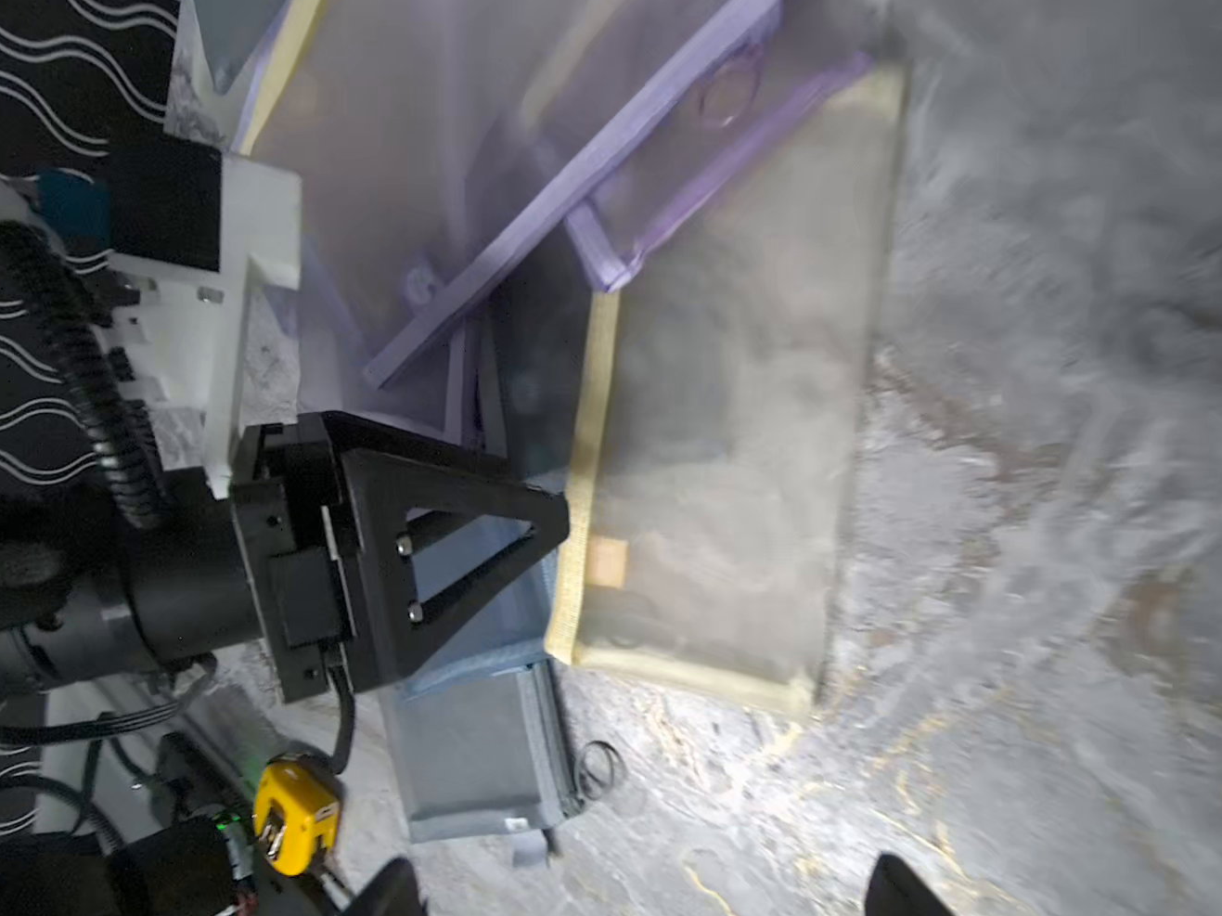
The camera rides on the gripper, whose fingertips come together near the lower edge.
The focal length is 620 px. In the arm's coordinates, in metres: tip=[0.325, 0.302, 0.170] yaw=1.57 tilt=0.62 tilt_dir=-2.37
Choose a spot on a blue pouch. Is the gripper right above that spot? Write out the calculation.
Blue pouch: at (473, 759)
Where the gripper would land: (842, 673)
Offset right in the picture ≈ -0.183 m
Offset up in the picture ≈ -0.061 m
Picture right, in the arm's axes = (cos(yaw), sin(yaw)) = (cos(1.57), sin(1.57)) = (0.001, 1.000)
Picture up, in the arm's axes = (-sin(yaw), cos(yaw)) = (-1.000, 0.001)
Move = offset right · picture right + offset up · picture up = -0.183 · (0.001, 1.000) + (-0.061) · (-1.000, 0.001) = (0.061, -0.183) m
Goal = tip + move = (0.325, 0.302) + (0.061, -0.183) = (0.386, 0.119) m
Length of the move = √(0.061² + (-0.183)²) = 0.193 m
Lined up (within 0.02 m)? 0.193 ≥ 0.02, so no
